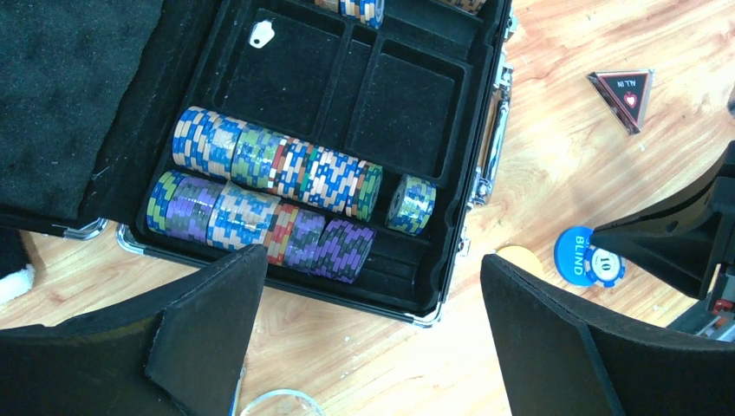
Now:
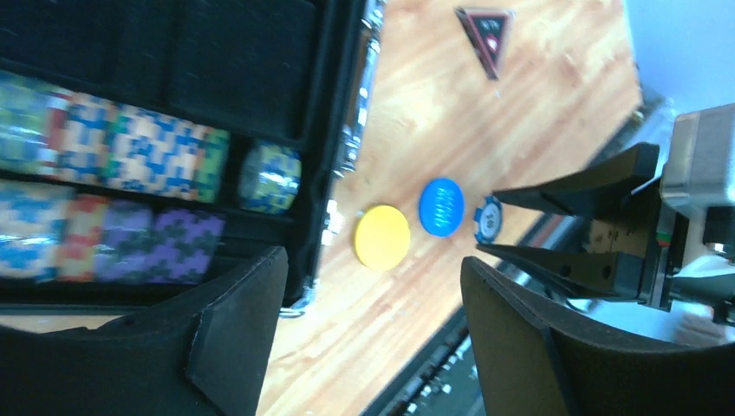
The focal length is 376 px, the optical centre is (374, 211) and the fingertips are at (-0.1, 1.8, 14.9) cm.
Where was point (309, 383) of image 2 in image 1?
[441, 412]
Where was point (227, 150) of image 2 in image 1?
[381, 179]
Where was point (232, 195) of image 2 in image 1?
[383, 219]
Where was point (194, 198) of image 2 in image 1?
[354, 214]
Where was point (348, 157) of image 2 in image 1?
[479, 192]
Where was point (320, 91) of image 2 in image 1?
[456, 141]
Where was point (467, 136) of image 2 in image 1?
[608, 187]
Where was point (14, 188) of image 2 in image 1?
[251, 194]
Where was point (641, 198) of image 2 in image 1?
out of view
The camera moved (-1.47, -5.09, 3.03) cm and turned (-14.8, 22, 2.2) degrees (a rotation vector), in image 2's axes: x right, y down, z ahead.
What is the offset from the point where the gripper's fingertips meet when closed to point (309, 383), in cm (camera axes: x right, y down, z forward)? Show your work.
In image 1: (441, 412)
Lens distortion: small
Corrected for the turn = (441, 412) rotated by (14.8, -22, -2.2) degrees = (300, 300)
Parallax in y = 300 - 383 = -83 px
Pixels from centre = 300 - 211 = 89 px
Depth = (focal length × move down - pixels from centre × move ahead) / parallax = (376 × (-5.09) - 89 × 3.03) / (-83) = (-1913.84 - 269.67) / (-83) = -2183.51 / (-83) = 26.3 cm
Right of the camera = (x - centre x) × depth / focal length = (309 - 374) × 26.3 / 376 = -4.5 cm
Down from the camera = (y - centre y) × depth / focal length = (383 - 211) × 26.3 / 376 = 12.0 cm
Offset = (right, down, depth) - fingertips = (-4.5, 12.0, 26.3) - (-0.1, 1.8, 14.9) = (-4.4, 10.2, 11.4) cm
Would the fingertips close on that exact spot? no
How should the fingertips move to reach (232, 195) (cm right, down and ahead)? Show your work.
In image 1: (383, 219)
Lens distortion: small
Corrected for the turn = (383, 219) rotated by (14.8, -22, -2.2) degrees = (228, 119)
Parallax in y = 119 - 195 = -76 px
Pixels from centre = 119 - 211 = -92 px
Depth = (focal length × move down - pixels from centre × move ahead) / parallax = (376 × (-5.09) - (-92) × 3.03) / (-76) = (-1913.84 - (-278.76)) / (-76) = -1635.08 / (-76) = 21.5 cm
Right of the camera = (x - centre x) × depth / focal length = (232 - 374) × 21.5 / 376 = -8.1 cm
Down from the camera = (y - centre y) × depth / focal length = (195 - 211) × 21.5 / 376 = -0.9 cm
Offset = (right, down, depth) - fingertips = (-8.1, -0.9, 21.5) - (-0.1, 1.8, 14.9) = (-8.0, -2.7, 6.6) cm
Would the fingertips close on that exact spot? no
